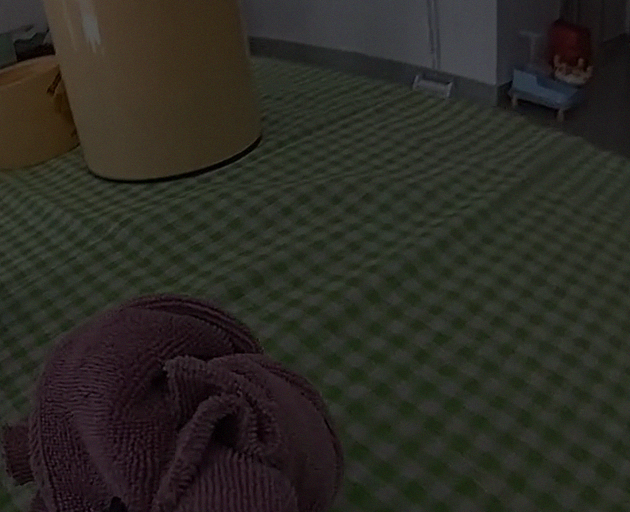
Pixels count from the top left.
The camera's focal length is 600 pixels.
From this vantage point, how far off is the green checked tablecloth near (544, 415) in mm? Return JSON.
{"estimate_mm": 227}

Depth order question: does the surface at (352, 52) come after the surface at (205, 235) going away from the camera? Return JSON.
{"estimate": true}

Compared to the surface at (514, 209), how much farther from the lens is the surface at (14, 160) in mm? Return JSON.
{"estimate_mm": 103}

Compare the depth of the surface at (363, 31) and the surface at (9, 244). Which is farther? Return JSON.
{"estimate": "surface at (363, 31)"}

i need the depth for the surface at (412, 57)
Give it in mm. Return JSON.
{"estimate_mm": 2825}

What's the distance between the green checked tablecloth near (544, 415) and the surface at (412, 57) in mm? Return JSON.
{"estimate_mm": 2830}

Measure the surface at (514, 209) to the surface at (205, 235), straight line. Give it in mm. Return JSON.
{"estimate_mm": 192}

